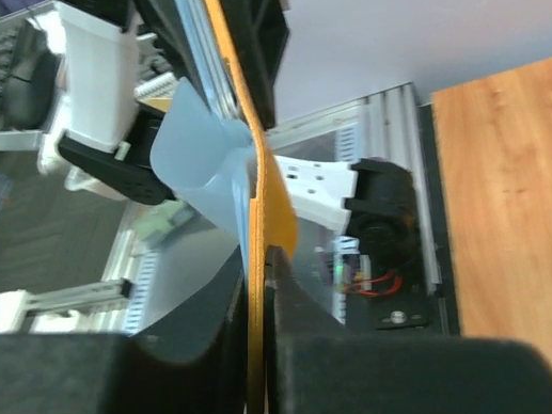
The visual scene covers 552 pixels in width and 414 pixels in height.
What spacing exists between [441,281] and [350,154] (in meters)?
0.26

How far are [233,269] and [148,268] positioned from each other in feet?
2.36

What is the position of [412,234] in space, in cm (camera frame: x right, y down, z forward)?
(15.3, 3.0, 51.3)

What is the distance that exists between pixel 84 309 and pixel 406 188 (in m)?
0.62

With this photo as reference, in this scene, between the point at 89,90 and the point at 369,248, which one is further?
the point at 369,248

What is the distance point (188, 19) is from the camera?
0.17 m

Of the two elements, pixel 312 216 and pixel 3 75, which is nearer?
pixel 312 216

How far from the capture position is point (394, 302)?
0.55 metres

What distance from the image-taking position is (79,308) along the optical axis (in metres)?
0.82

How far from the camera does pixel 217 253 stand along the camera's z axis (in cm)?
74.1

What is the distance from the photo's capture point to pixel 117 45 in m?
0.34

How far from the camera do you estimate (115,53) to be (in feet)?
1.16

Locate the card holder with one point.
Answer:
(258, 187)

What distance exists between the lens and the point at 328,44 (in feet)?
2.31

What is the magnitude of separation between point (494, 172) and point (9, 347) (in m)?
0.63

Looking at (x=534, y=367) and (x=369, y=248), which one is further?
(x=369, y=248)

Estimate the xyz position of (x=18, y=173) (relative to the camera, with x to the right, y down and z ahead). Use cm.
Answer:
(-196.3, -25.8, 349.6)

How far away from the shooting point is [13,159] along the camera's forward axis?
12.235 ft
